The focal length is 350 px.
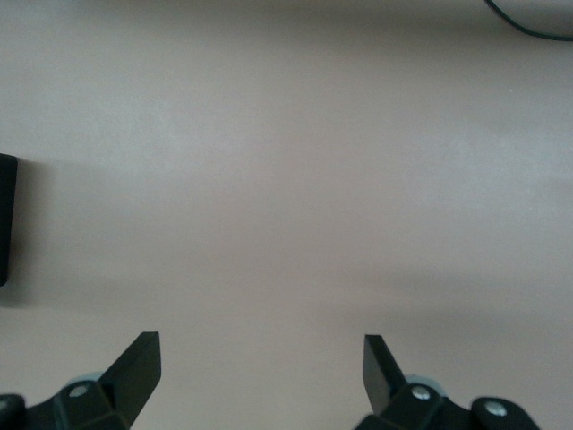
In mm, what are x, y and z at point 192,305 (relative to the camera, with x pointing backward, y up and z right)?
(-585, -150, -164)

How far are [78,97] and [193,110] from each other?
19.2 cm

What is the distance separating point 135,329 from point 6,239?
255 mm

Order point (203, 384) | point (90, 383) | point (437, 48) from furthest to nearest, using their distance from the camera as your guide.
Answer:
point (203, 384) > point (437, 48) > point (90, 383)

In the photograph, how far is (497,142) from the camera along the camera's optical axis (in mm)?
562

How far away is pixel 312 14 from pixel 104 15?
33.7 cm

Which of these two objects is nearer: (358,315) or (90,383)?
(90,383)

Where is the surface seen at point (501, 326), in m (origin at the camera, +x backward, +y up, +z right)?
(-0.582, -0.187, 0.361)

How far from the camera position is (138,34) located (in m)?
0.556

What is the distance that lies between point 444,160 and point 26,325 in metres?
0.759

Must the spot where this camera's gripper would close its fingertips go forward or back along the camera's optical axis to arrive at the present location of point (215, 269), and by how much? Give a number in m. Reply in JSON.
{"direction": "forward", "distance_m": 0.417}

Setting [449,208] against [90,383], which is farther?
[449,208]

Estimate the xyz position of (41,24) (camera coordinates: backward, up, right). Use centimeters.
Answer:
(-55.7, 31.1, -40.1)

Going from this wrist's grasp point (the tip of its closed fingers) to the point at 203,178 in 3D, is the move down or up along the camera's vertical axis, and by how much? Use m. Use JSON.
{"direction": "up", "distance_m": 0.122}

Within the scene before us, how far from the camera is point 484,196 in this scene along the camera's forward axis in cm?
56.8

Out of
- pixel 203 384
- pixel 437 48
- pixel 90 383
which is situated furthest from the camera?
pixel 203 384

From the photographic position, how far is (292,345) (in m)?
0.588

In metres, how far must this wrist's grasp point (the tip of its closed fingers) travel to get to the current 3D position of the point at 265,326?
0.442

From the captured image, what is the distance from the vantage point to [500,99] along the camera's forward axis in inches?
21.91

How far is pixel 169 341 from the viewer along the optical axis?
58.9 cm

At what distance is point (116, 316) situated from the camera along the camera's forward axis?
1.928 feet

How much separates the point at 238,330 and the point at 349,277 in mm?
208

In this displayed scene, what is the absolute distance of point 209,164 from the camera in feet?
1.867

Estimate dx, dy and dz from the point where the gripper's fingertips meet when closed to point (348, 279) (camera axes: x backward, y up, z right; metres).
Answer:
(-0.416, -0.045, 0.111)

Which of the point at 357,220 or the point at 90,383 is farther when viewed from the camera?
the point at 357,220

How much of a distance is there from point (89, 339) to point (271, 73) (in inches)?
21.41

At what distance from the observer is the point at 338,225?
574mm
